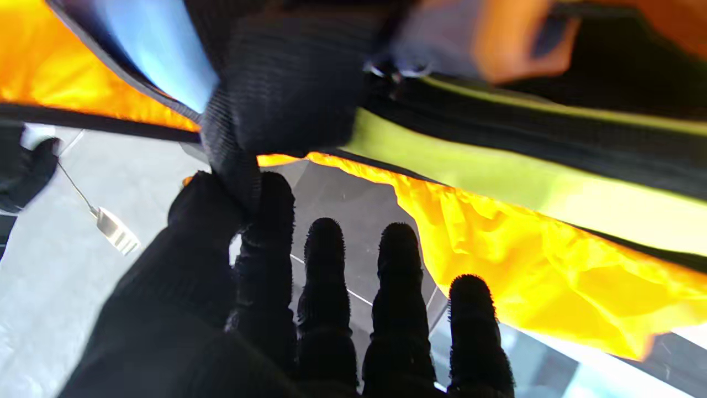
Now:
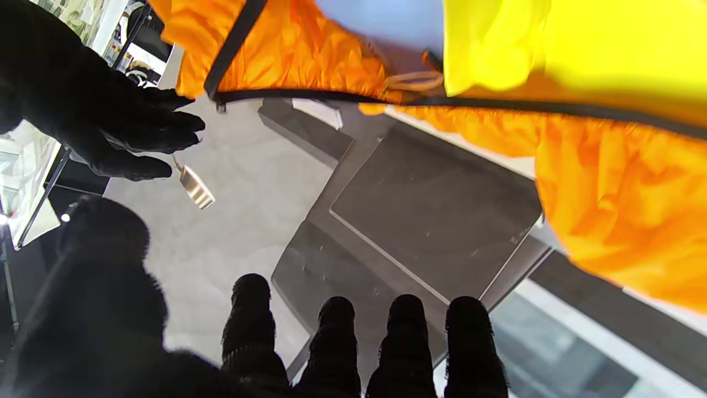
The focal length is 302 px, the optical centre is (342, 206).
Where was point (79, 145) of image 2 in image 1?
out of view
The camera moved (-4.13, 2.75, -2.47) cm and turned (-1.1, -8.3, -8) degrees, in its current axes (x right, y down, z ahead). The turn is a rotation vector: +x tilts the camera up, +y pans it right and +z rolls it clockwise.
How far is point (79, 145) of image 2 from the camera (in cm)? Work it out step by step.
Same point in image 1: out of view, so can't triangulate
Estimated depth ~ 23.8 cm
